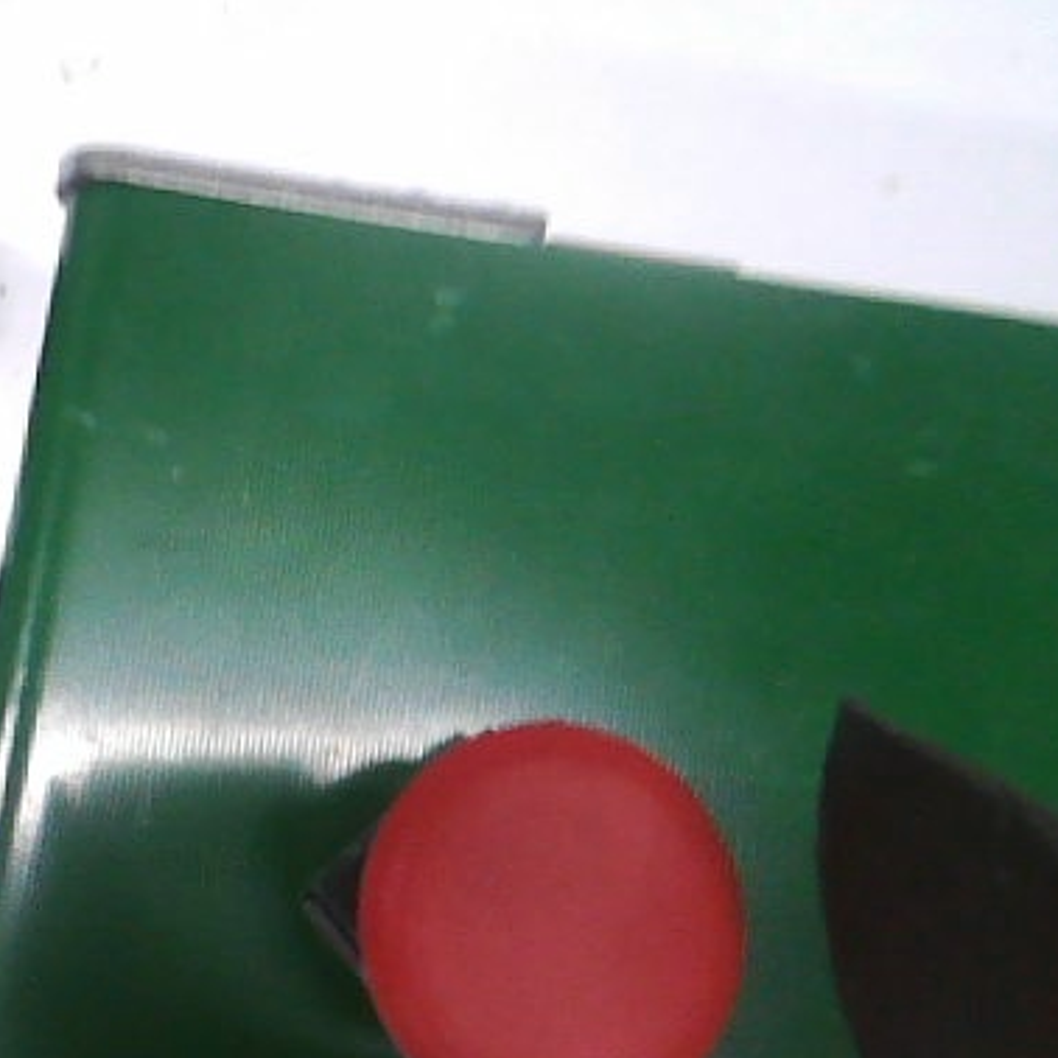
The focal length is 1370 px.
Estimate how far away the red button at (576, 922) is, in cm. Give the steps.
True span ~ 3.9 cm
Edge pixels: (368, 975), (738, 882)
Apparent span = sqrt((738 - 368)**2 + (975 - 882)**2) = 382 px
Distance from the camera = focal length * true span / apparent span = 1370 * 3.9 / 382 = 14.0 cm
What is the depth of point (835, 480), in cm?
22.1
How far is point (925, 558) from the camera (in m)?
0.219
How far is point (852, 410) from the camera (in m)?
0.223
